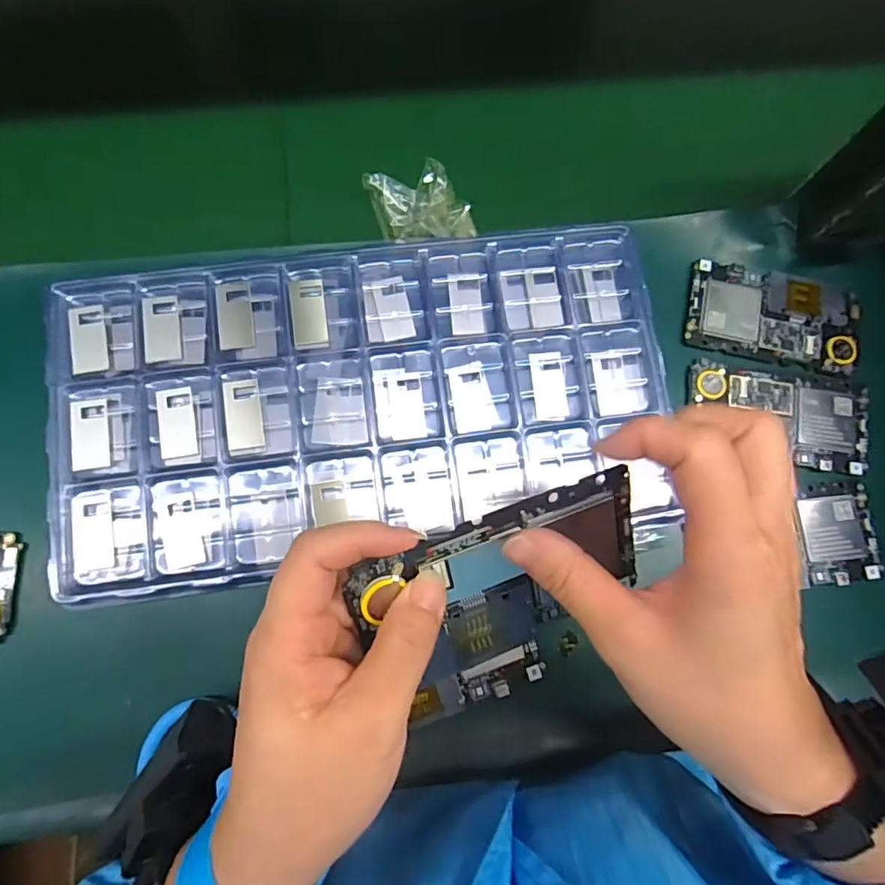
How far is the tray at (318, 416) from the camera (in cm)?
35.2
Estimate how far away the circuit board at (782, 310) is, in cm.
39.6
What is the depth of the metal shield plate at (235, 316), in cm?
35.6
